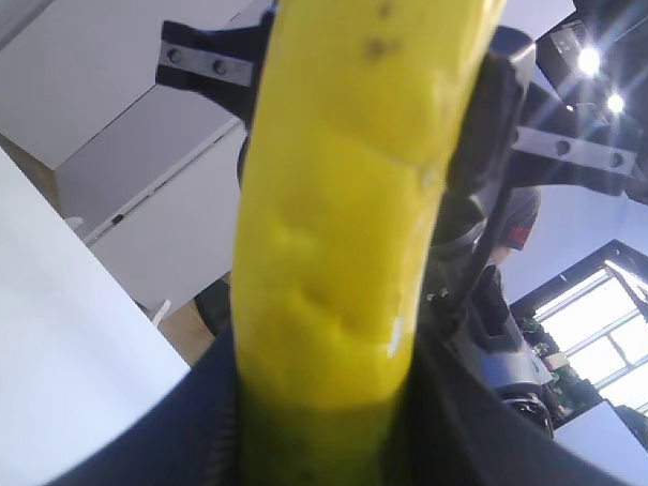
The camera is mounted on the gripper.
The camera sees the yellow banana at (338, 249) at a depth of 7.8 cm.
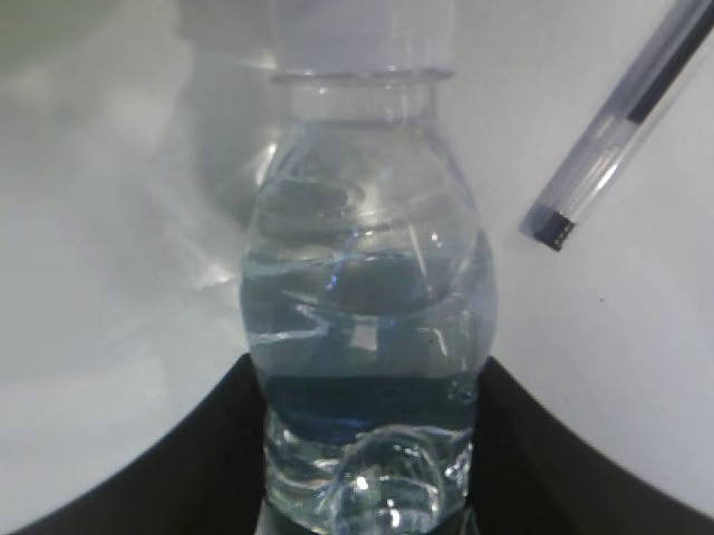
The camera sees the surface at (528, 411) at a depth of 9.1 cm.
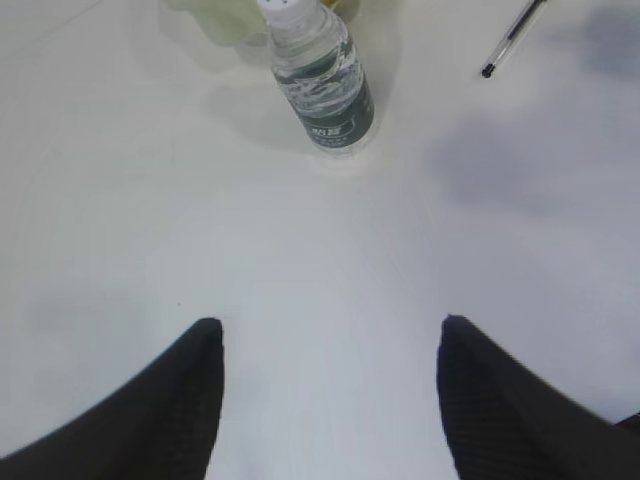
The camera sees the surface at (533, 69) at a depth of 40.7 cm.
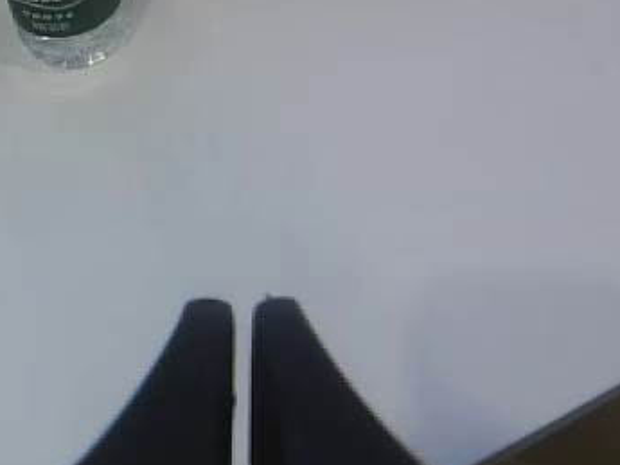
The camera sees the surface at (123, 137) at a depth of 43.2 cm.
